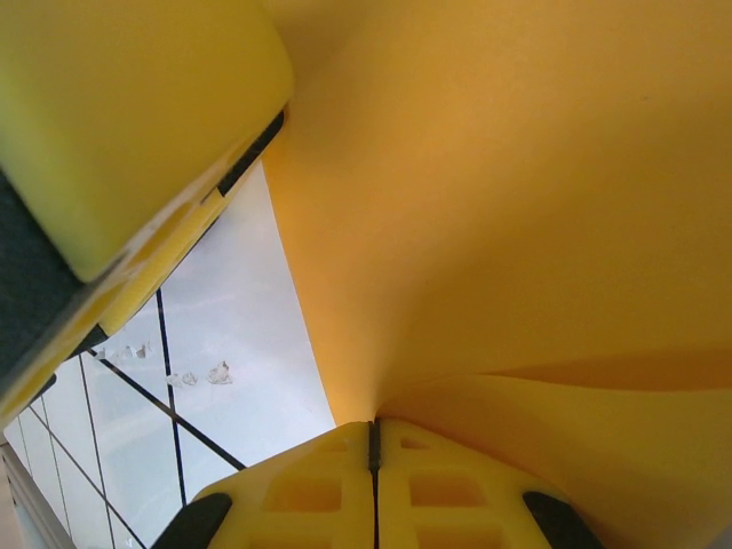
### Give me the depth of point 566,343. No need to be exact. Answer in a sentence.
The distance between the lens and point 566,343 is 3 inches.

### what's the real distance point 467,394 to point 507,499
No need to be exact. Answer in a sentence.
The vector from point 467,394 to point 507,499 has a length of 1 inch.

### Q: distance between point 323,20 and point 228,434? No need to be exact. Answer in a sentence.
The actual distance between point 323,20 and point 228,434 is close to 5 inches.

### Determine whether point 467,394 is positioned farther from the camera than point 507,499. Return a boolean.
true

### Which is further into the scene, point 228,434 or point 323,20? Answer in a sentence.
Between point 228,434 and point 323,20, the greater distance from the camera belongs to point 228,434.

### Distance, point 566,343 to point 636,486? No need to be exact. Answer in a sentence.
The 3D distance between point 566,343 and point 636,486 comes to 1 inch.

